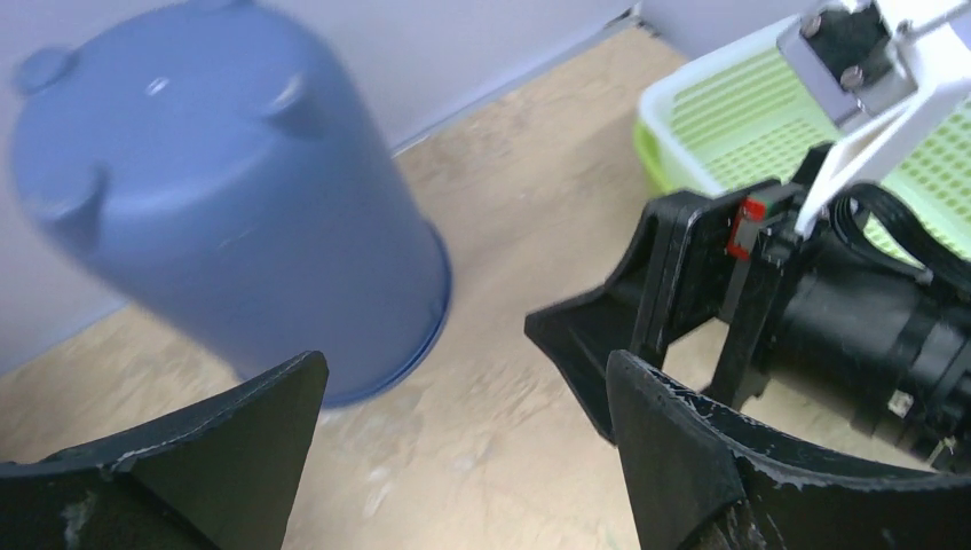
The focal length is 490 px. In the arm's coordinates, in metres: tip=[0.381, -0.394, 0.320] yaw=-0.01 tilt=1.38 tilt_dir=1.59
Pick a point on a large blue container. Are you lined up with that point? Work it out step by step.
Large blue container: pixel (211, 182)
Spot straight below the gripper: (523, 496)
Error right in the picture ≈ -0.143 m
Error up in the picture ≈ 0.117 m
Picture right, in the arm's axes = (cos(yaw), sin(yaw)) = (cos(-0.01), sin(-0.01)) = (1.000, -0.010)
Picture up, in the arm's axes = (-sin(yaw), cos(yaw)) = (0.010, 1.000)
Move = error right · picture right + error up · picture up = -0.143 · (1.000, -0.010) + 0.117 · (0.010, 1.000) = (-0.142, 0.118) m
New position = tip + move = (0.381, -0.394) + (-0.142, 0.118) = (0.239, -0.276) m
Distance to move = √((-0.142)² + 0.118²) = 0.185 m
Lined up (within 0.02 m)? 0.185 ≥ 0.02, so no
